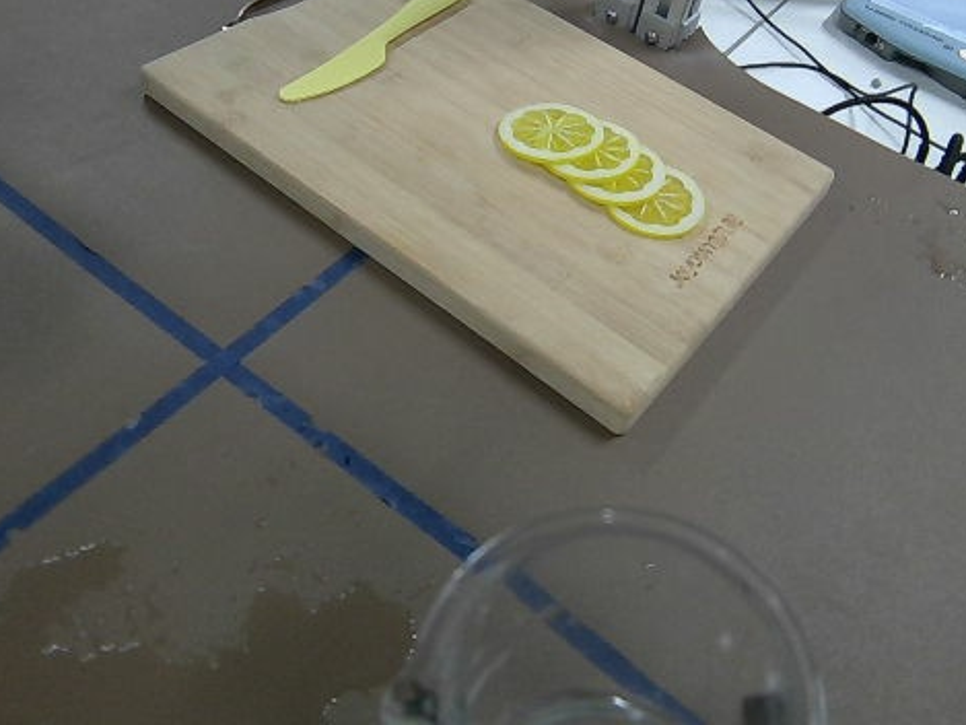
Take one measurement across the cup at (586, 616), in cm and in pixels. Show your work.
Real span ≈ 14.3 cm
Endpoints: (427, 616), (791, 616)
Span in pixels = 791 - 427 = 364 px
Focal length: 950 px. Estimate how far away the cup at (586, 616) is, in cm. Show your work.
Depth = focal length * real span / span in pixels = 950 * 14.3 / 364 = 37.3 cm
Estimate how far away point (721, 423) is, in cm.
44.1
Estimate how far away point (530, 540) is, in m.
0.382
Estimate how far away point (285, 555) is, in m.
0.361
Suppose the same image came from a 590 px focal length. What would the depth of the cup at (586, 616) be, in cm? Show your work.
Depth = focal length * real span / span in pixels = 590 * 14.3 / 364 = 23.2 cm
